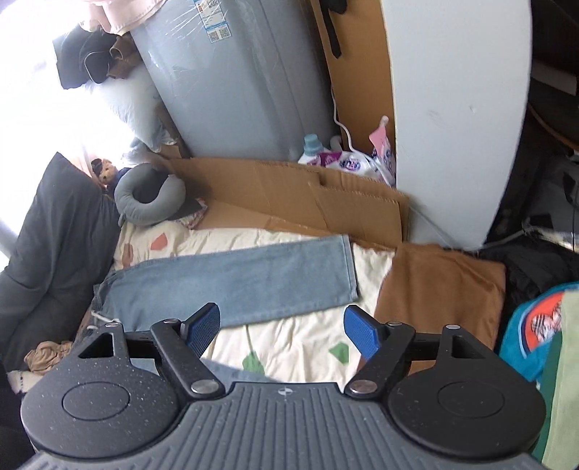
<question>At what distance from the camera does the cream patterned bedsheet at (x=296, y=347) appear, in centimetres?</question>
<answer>60.9cm.</answer>
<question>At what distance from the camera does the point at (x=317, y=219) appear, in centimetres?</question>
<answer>78.2cm.</answer>
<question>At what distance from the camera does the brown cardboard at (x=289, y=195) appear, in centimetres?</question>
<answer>77.4cm.</answer>
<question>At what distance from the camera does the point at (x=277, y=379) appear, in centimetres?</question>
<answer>57.3cm.</answer>
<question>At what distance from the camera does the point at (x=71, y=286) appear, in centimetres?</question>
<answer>76.9cm.</answer>
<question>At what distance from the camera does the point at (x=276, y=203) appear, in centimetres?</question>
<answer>84.2cm.</answer>
